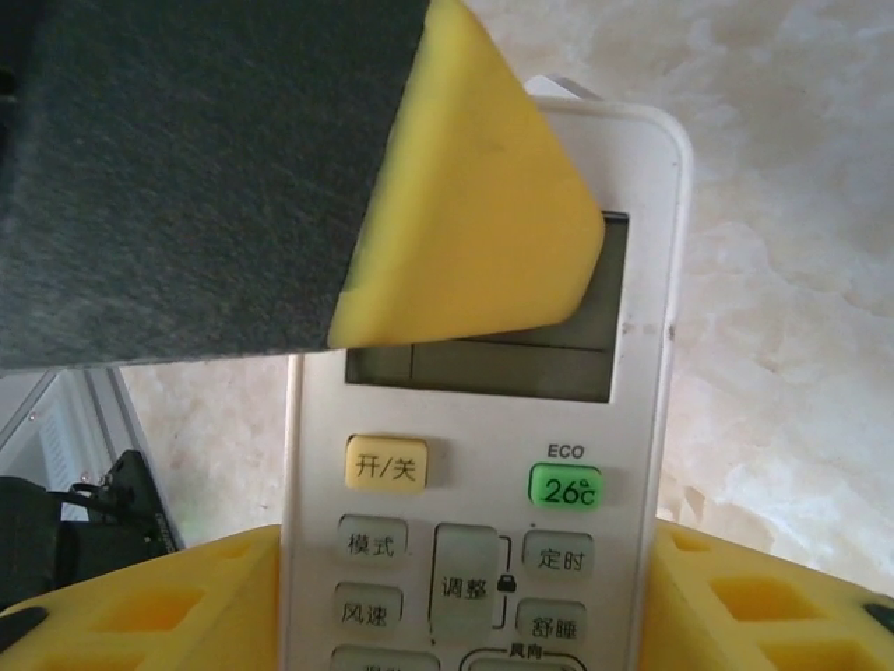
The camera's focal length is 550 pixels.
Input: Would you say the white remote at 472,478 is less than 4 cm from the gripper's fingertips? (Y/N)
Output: Y
